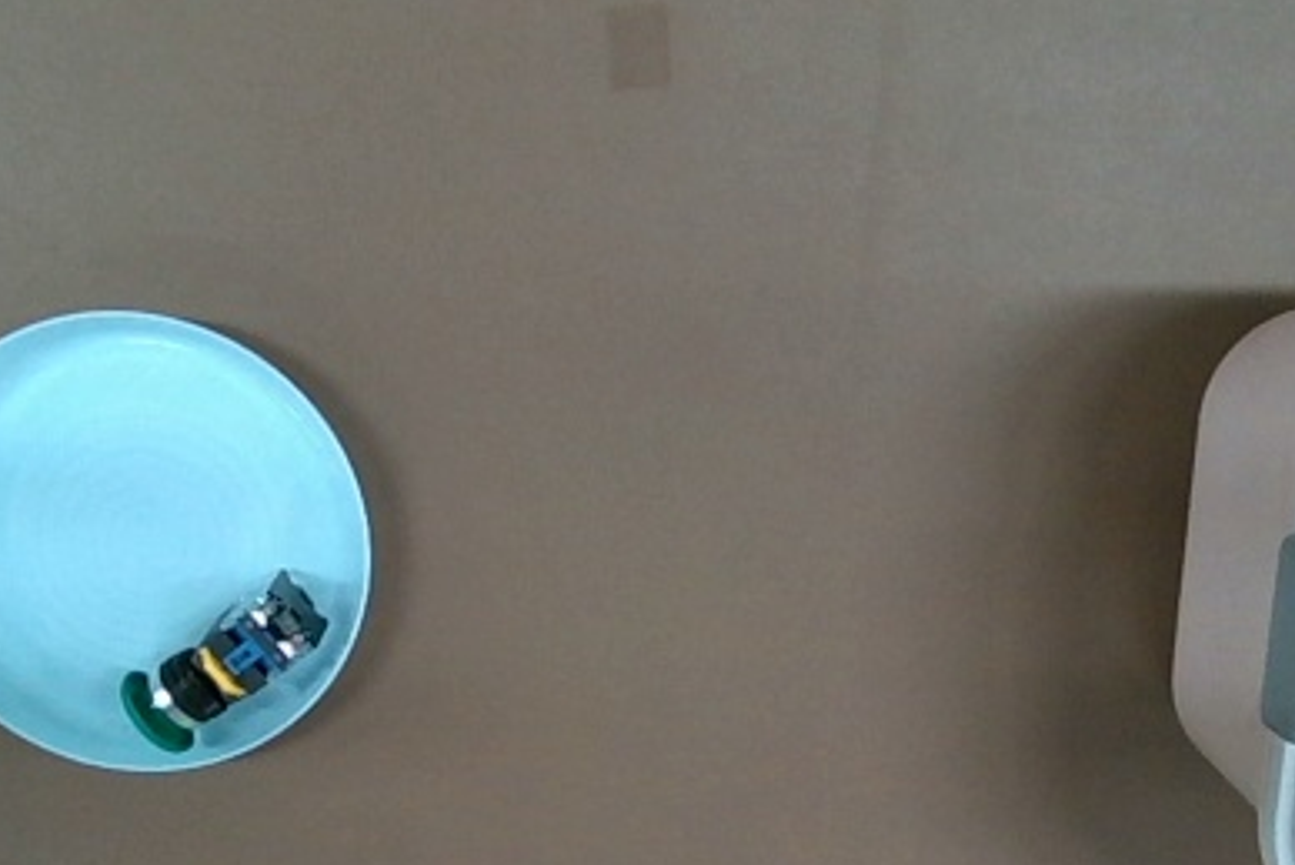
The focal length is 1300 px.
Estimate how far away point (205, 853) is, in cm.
55.6
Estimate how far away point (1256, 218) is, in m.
0.511
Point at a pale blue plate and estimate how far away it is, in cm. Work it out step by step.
Location: (115, 479)
Opposite edges: (131, 315), (131, 769)
Size in the image = 769 − 315 = 454 px
Actual size ≈ 18.2 cm
Distance = focal length × actual size ÷ size in the image = 1300 × 18.2 ÷ 454 = 52.1 cm
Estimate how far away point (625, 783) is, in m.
0.556
